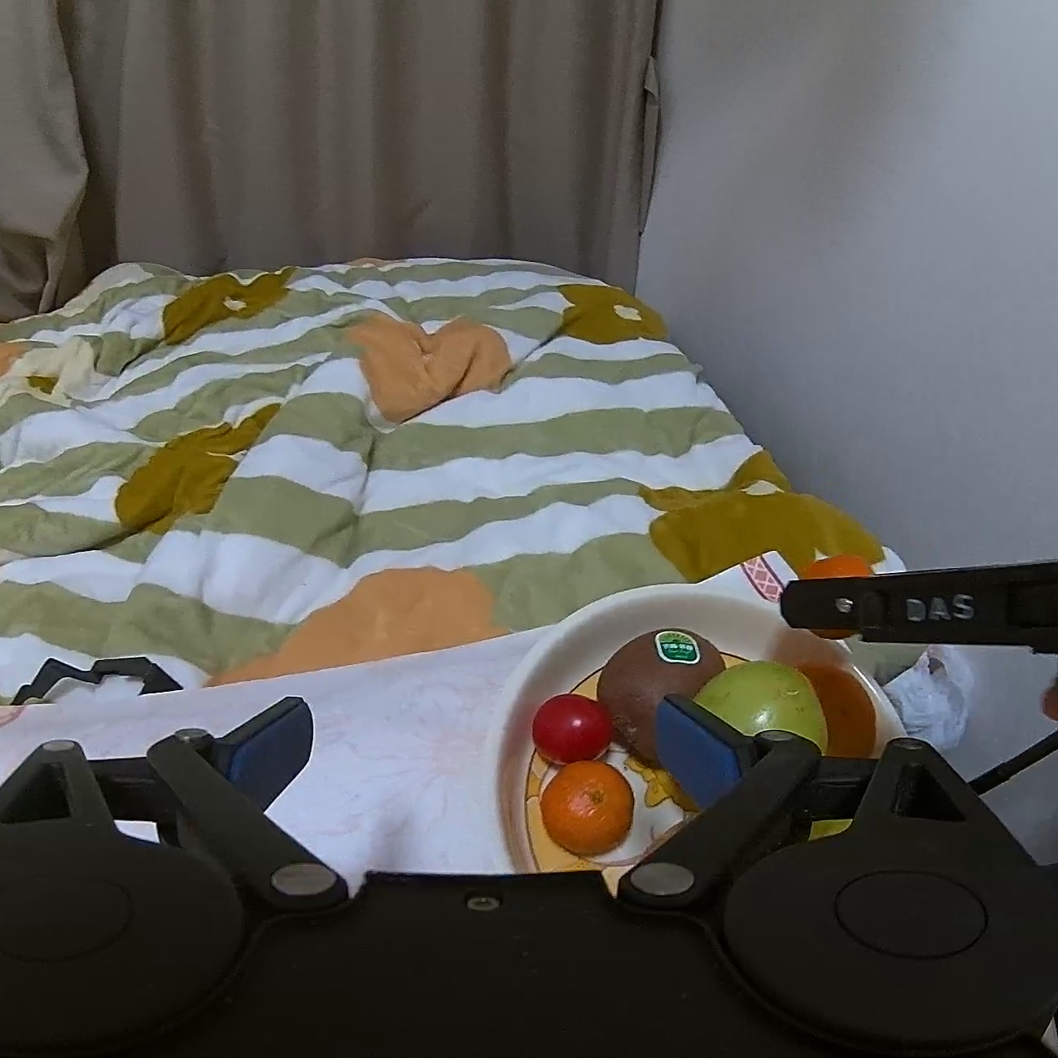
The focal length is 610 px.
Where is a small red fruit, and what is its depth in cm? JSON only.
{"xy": [571, 727], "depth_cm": 22.7}
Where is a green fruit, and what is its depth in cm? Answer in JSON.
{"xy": [771, 705], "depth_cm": 18.9}
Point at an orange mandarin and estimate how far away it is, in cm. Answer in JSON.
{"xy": [588, 806], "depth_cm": 20.6}
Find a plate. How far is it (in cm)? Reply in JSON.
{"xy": [551, 652], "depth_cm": 25.0}
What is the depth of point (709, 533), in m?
0.504
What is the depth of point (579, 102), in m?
0.957
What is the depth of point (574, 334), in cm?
86.5
